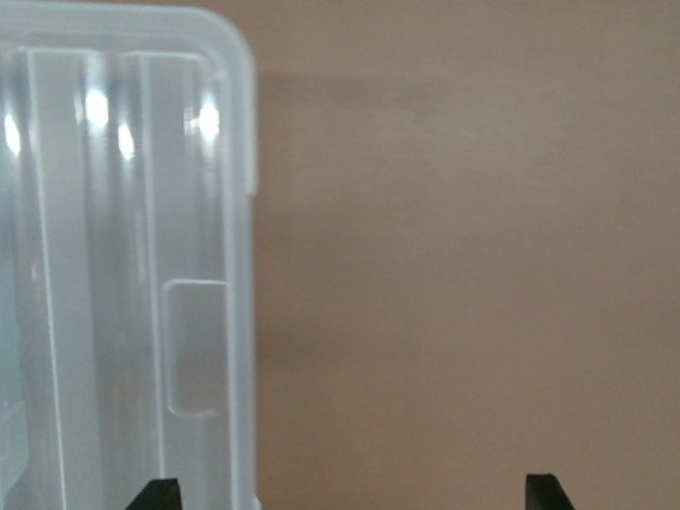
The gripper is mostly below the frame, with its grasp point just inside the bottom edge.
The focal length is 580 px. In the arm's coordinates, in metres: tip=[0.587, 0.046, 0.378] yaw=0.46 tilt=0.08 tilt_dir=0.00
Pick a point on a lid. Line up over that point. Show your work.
Lid: pixel (83, 148)
Spot straight below the gripper: (348, 278)
Gap right in the image ≈ -0.169 m
Gap up in the image ≈ 0.111 m
Image right, in the arm's axes = (cos(yaw), sin(yaw)) = (cos(0.46), sin(0.46)) = (0.896, 0.444)
Image up, in the arm's axes = (-sin(yaw), cos(yaw)) = (-0.444, 0.896)
Move = gap right × image right + gap up × image up = -0.169 × (0.896, 0.444) + 0.111 × (-0.444, 0.896) = (-0.201, 0.024) m
Target = tip + move = (0.587, 0.046) + (-0.201, 0.024) = (0.386, 0.070) m
Distance to move = √((-0.201)² + 0.024²) = 0.202 m
Lined up to begin with (within 0.02 m)? 0.202 ≥ 0.02, so no
